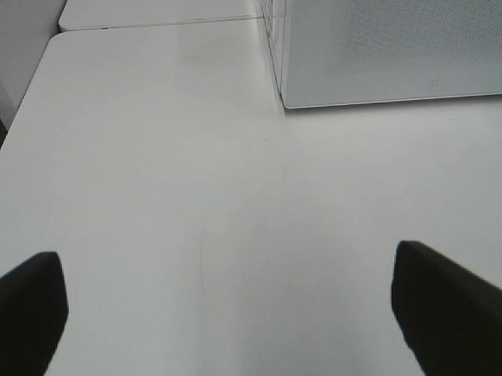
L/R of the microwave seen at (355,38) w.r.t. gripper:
right
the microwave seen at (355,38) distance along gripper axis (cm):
36
